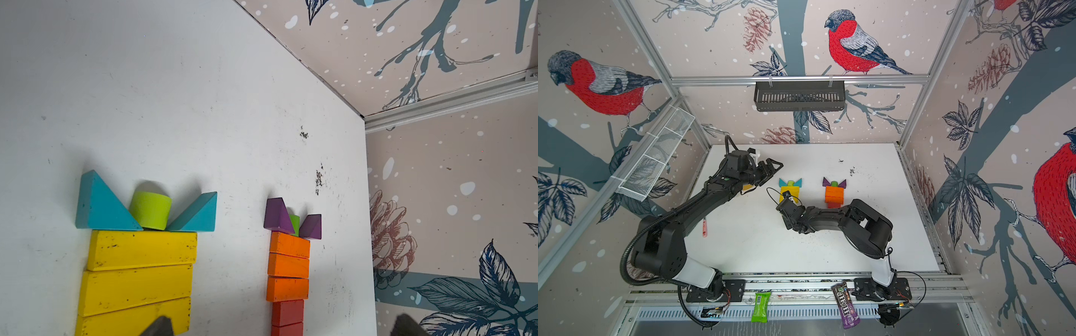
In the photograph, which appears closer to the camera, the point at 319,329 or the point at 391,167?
the point at 319,329

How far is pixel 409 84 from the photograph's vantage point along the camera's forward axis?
64.7 cm

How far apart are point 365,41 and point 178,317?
1.790 ft

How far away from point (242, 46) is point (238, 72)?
0.04 m

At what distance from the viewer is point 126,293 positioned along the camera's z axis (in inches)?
8.40

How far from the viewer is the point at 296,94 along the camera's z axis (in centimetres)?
49.3

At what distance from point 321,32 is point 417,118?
420mm

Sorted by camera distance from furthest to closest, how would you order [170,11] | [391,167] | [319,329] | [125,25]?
[391,167]
[319,329]
[170,11]
[125,25]

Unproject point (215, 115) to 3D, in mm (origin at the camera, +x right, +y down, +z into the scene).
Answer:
(-68, -62, 334)

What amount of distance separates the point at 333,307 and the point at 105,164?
0.46 meters

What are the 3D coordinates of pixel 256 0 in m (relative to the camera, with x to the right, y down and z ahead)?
(-0.019, -0.255, 0.433)

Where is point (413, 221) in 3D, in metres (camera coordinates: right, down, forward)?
(0.401, 0.142, 0.678)

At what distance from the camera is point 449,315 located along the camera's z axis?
0.58 meters

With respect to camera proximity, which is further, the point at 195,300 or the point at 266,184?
the point at 266,184

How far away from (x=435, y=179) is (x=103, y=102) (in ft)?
2.42

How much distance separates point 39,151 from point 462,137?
81.3cm

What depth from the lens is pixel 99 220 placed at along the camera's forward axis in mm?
195

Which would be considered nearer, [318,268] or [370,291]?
[318,268]

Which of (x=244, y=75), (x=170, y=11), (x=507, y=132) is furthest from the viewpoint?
(x=507, y=132)

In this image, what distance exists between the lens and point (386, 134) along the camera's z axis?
0.79m

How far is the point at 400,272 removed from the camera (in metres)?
0.68

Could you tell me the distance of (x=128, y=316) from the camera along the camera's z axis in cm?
21.2

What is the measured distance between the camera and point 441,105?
685 millimetres
